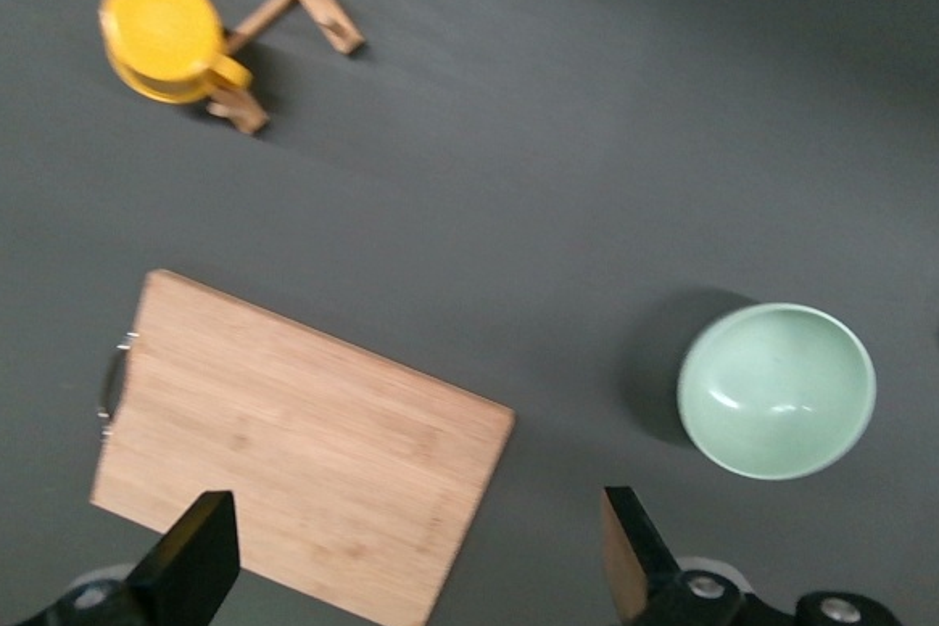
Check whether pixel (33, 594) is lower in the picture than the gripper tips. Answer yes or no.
yes

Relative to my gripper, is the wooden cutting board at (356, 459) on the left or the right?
left

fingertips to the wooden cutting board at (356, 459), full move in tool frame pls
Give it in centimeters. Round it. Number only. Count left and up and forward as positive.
8, -11, 36

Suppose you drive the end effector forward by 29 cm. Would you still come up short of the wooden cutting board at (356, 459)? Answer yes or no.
yes

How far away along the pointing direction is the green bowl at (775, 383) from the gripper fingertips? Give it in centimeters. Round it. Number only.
32

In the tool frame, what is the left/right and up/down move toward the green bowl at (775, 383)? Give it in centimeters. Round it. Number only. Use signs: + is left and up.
-26, -4

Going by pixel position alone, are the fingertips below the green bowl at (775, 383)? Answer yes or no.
yes

